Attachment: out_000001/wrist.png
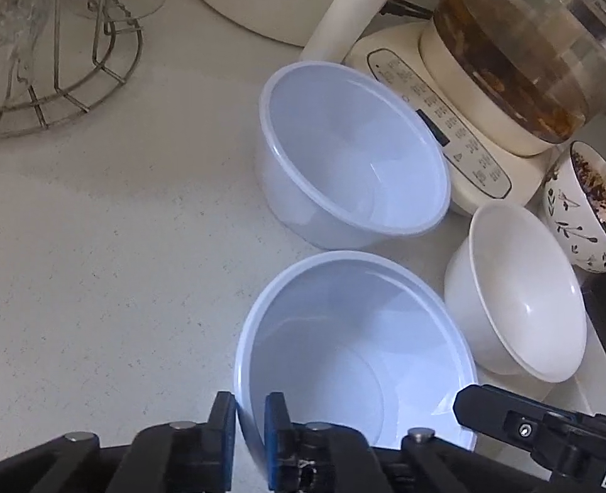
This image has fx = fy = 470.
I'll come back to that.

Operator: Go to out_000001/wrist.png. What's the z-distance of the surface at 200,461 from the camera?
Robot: 3.7in
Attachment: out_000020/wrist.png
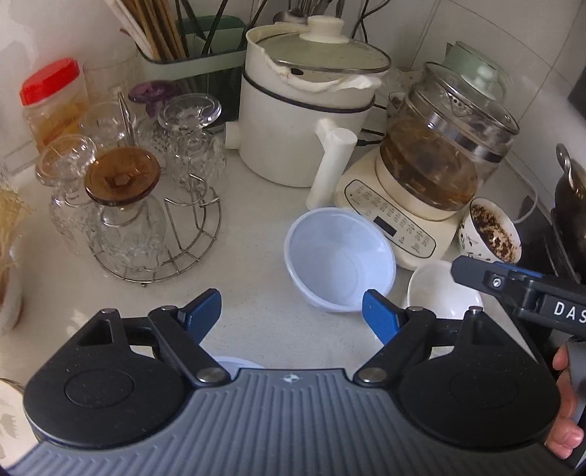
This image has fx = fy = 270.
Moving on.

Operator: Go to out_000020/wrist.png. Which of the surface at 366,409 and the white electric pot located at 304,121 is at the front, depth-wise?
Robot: The surface at 366,409
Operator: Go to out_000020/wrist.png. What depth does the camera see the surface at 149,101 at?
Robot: 9.1in
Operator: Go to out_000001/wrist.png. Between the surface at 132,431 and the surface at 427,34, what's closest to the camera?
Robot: The surface at 132,431
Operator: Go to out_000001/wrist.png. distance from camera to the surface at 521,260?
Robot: 12.5in
